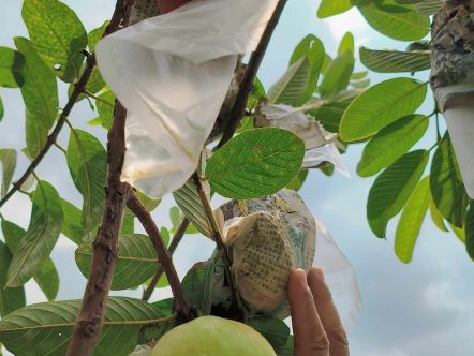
estimated depth of the green leaf at pixel (59, 323): 72.1 centimetres
